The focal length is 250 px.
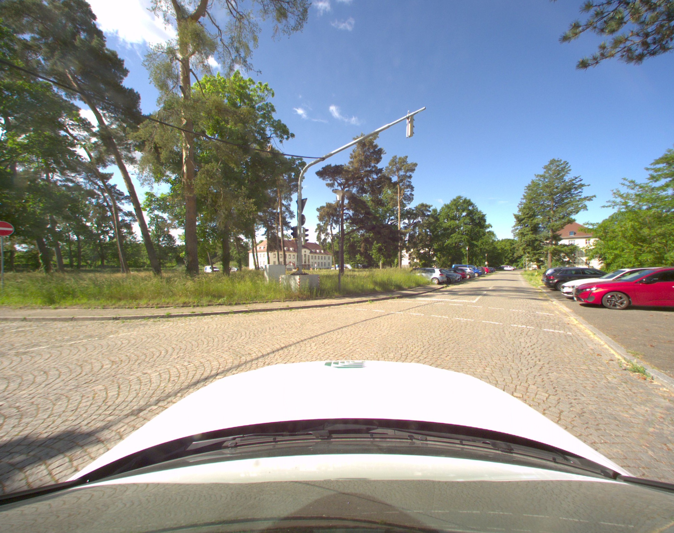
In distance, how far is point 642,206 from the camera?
58.7 feet

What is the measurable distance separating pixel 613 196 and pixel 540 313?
59.5 feet

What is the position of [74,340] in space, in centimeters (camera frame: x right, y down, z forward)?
(-574, 159, 542)

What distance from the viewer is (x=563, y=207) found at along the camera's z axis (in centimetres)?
6266

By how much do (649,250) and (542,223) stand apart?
2522 inches

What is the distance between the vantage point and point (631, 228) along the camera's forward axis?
51.5 feet

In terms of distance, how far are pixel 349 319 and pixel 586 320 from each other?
6802 millimetres

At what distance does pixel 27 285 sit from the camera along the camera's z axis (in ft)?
32.8

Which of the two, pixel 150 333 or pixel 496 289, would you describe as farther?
pixel 496 289

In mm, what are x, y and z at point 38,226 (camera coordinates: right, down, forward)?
(-17579, -2203, 14608)

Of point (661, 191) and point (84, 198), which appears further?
point (661, 191)

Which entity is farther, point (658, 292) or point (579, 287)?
point (579, 287)

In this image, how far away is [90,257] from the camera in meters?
76.2

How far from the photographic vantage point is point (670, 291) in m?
8.17

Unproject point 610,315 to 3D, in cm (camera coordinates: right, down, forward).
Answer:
(823, 153, 772)

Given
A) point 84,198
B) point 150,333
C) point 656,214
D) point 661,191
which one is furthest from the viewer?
point 661,191

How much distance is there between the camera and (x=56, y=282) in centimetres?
988

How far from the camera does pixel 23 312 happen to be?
8.43m

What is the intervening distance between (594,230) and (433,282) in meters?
12.5

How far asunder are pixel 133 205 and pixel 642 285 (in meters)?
25.8

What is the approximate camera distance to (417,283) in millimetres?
18882

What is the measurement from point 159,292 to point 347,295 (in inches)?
321

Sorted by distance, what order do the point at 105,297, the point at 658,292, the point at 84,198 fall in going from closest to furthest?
1. the point at 658,292
2. the point at 105,297
3. the point at 84,198
